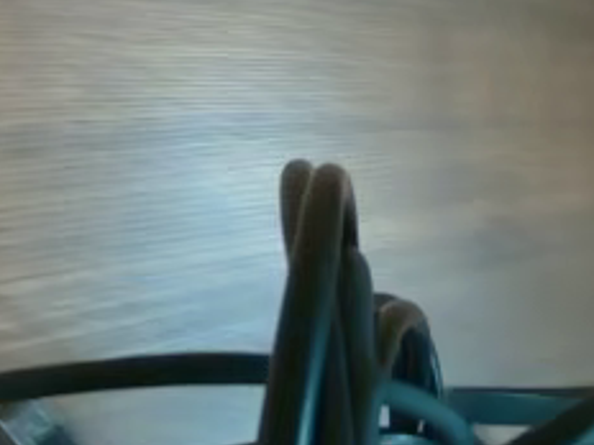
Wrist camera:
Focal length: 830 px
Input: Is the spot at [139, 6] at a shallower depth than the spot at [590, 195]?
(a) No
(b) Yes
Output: b
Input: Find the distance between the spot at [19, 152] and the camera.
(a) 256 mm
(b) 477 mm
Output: a
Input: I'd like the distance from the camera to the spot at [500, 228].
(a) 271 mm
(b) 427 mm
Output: b
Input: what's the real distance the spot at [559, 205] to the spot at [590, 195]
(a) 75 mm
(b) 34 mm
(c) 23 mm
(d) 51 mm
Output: b
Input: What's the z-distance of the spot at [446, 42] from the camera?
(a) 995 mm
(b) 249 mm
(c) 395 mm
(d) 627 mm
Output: c
